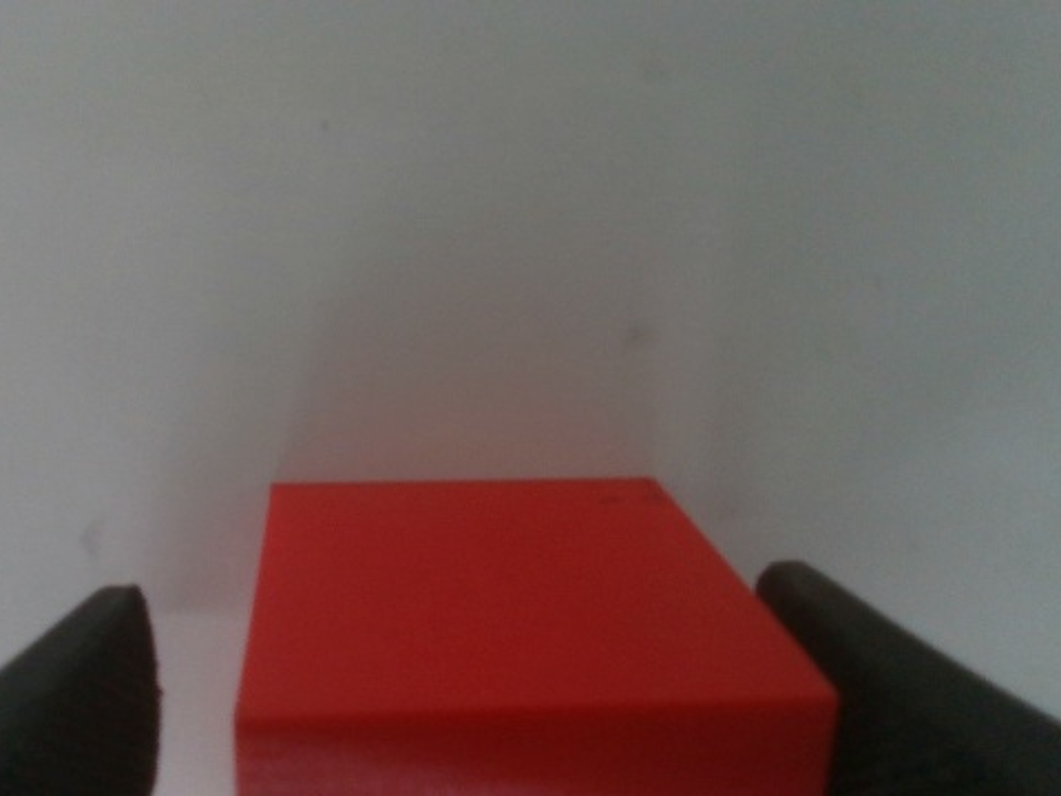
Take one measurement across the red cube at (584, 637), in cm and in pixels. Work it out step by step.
Real size ≈ 5.3 cm
Edge pixels: (248, 637), (790, 637)
Size in pixels = 790 − 248 = 542 px
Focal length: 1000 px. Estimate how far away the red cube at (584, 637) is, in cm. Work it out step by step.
Distance = focal length × real size ÷ size in pixels = 1000 × 5.3 ÷ 542 = 9.8 cm
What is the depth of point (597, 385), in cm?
13.5
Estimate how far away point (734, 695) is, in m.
0.09
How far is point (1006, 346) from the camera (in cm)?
14.0
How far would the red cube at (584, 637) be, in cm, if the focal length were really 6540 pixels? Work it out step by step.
Distance = focal length × real size ÷ size in pixels = 6540 × 5.3 ÷ 542 = 64.0 cm
